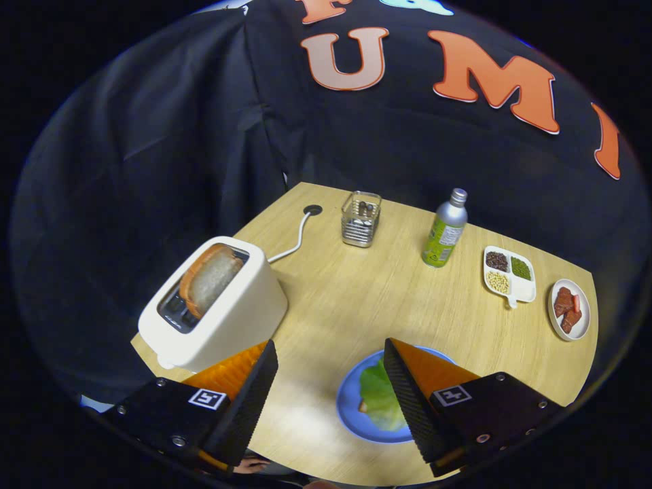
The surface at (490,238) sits 20.1in from the camera.
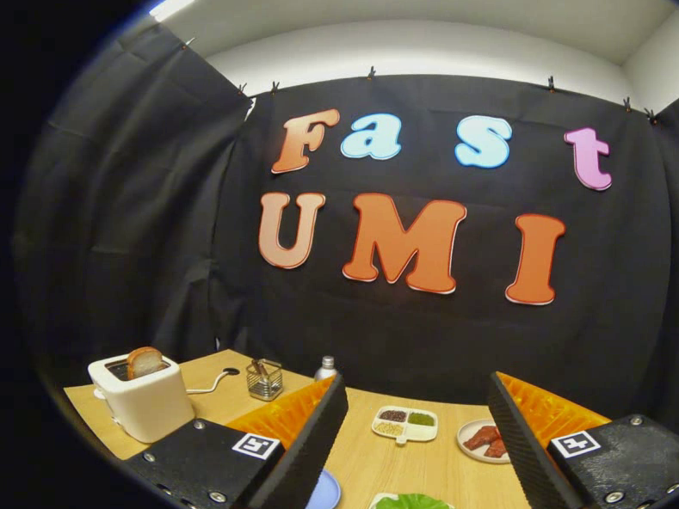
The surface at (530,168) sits 29.5in from the camera.
